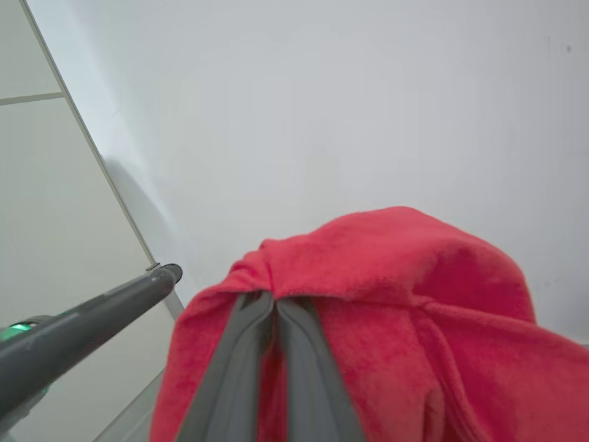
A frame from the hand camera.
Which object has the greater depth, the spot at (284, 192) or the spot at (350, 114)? the spot at (284, 192)
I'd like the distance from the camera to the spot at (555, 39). 16.9 inches
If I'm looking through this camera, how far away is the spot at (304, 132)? 26.9 inches
